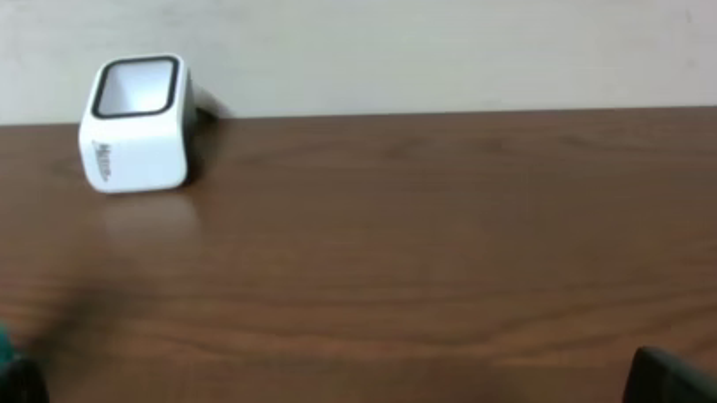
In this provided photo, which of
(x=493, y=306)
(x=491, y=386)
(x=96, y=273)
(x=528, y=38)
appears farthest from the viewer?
(x=528, y=38)

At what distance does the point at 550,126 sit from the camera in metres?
0.573

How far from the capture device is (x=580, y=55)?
57.0 centimetres

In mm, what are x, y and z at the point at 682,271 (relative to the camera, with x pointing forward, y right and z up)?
(382, 210, -45)

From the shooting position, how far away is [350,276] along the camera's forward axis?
38.6 cm

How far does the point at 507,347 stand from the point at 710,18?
1.365ft

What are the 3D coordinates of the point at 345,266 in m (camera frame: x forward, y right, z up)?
(0.396, -0.010, -0.044)

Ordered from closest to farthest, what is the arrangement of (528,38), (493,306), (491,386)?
(491,386) → (493,306) → (528,38)

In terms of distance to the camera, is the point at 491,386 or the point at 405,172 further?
the point at 405,172

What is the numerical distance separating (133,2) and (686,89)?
0.558 meters

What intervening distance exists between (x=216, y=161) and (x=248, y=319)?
226 millimetres

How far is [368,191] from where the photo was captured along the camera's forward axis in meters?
0.479

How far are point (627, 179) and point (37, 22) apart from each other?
58.6 cm

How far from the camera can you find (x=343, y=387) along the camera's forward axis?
30.7 centimetres

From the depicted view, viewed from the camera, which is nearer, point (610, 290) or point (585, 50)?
point (610, 290)

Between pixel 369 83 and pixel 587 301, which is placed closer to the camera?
pixel 587 301

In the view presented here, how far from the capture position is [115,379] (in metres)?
0.314

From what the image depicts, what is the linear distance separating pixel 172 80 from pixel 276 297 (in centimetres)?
24.1

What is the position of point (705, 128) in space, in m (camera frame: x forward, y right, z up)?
(0.557, 0.328, 0.070)

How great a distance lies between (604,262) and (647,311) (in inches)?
1.95

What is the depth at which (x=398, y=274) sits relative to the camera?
0.387m

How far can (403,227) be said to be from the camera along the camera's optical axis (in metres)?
0.434

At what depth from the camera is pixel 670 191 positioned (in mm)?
465
